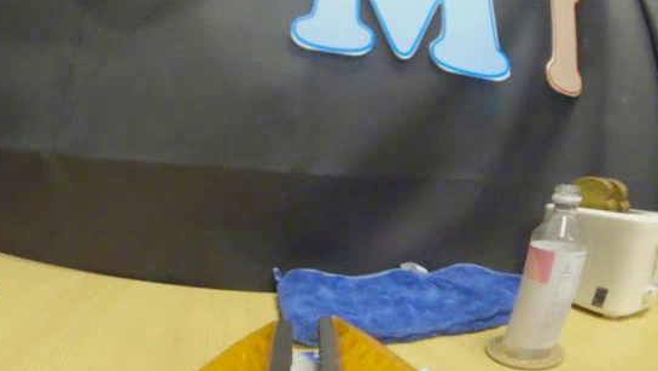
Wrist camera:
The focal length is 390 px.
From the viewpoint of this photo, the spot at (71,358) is 240 millimetres away.
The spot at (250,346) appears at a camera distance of 121 millimetres.
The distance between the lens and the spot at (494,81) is 592 millimetres.
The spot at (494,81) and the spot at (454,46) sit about 101 millimetres from each other.
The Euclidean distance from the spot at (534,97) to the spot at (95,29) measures 724 millimetres.
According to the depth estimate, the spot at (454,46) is 560 millimetres from the camera.
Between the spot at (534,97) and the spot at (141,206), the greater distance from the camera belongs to the spot at (534,97).
